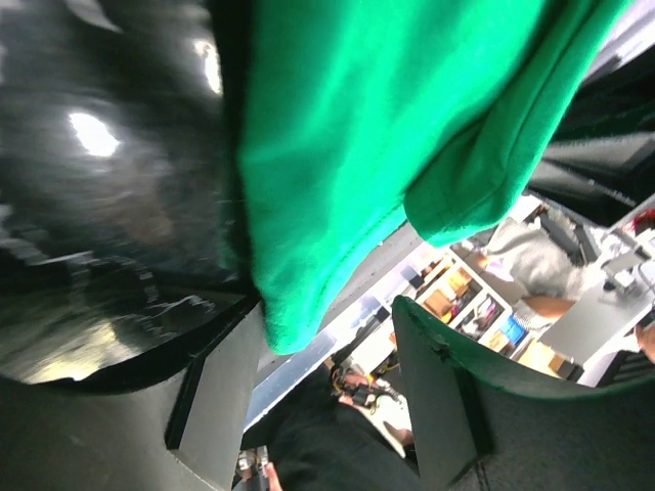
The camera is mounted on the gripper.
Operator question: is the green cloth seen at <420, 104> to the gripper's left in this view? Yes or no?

No

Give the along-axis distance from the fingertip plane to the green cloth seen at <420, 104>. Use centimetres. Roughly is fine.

Estimated 1cm.

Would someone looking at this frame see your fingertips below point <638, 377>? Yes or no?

No.

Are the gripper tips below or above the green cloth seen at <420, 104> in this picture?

The gripper tips appear below the green cloth seen at <420, 104> in the picture.

